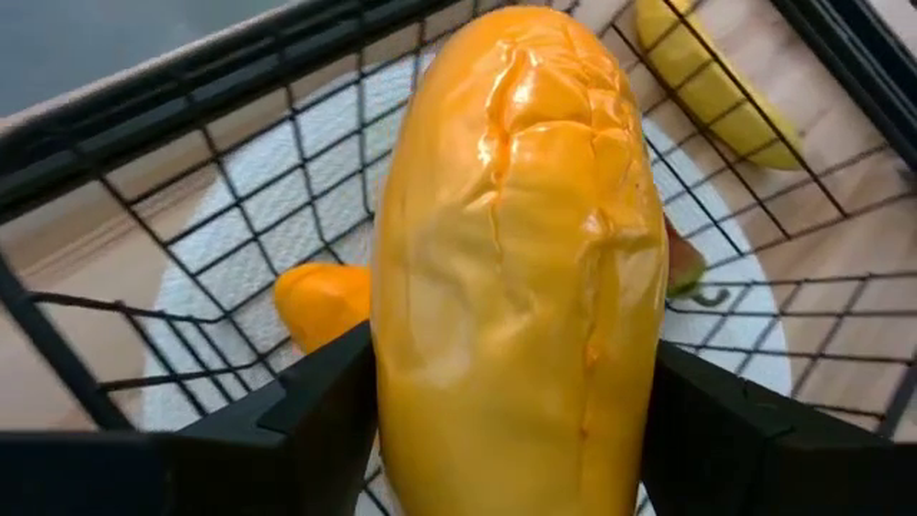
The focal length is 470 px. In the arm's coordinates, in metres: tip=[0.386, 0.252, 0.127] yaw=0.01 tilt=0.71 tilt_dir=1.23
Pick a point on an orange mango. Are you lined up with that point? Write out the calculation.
Orange mango: at (517, 258)
Going straight down, the gripper lands at: (504, 343)
Offset right in the picture ≈ -0.015 m (measured parallel to the ground, though from here the point appears right of the landing spot)
Offset up in the picture ≈ 0.005 m
Picture right, in the arm's axes = (cos(yaw), sin(yaw)) = (cos(0.01), sin(0.01)) = (1.000, 0.010)
Picture up, in the arm's axes = (-sin(yaw), cos(yaw)) = (-0.010, 1.000)
Move = offset right * picture right + offset up * picture up = -0.015 * (1.000, 0.010) + 0.005 * (-0.010, 1.000) = (-0.015, 0.005) m
New position = tip + move = (0.386, 0.252) + (-0.015, 0.005) = (0.371, 0.257) m
Length of the move = sqrt((-0.015)^2 + 0.005^2) = 0.016 m
Lined up (within 0.02 m)? 0.016 < 0.02, so yes
